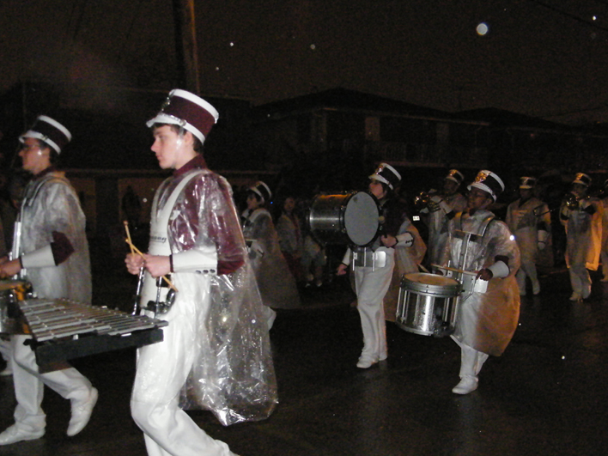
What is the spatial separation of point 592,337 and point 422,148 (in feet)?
86.2

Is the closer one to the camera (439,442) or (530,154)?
(439,442)

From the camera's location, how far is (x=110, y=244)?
52.1 ft

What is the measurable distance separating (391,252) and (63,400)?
3.24 m

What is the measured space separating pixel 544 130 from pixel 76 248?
38.7 metres

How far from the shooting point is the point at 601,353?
6.69m

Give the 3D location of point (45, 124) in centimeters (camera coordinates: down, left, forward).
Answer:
(-72, 180, 431)

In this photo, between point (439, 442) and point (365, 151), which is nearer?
point (439, 442)

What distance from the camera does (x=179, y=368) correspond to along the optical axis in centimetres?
296

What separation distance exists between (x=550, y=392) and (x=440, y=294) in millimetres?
1369

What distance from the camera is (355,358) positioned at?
649cm

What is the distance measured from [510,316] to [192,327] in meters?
3.43

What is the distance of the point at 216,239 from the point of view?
3.00m

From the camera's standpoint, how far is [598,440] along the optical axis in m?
4.29

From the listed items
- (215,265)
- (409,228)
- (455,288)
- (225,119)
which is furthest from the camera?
(225,119)

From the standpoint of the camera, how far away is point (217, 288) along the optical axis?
3.12 meters

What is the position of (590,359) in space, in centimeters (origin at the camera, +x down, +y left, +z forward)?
(135, -294, 644)

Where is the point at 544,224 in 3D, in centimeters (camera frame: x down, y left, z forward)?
(-6, -411, 1069)

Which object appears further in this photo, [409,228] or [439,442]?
[409,228]

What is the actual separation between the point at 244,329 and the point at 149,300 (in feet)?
1.66

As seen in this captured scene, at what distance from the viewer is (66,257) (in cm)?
402

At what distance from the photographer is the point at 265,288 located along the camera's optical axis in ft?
25.4

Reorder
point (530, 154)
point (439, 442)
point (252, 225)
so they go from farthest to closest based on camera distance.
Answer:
1. point (530, 154)
2. point (252, 225)
3. point (439, 442)
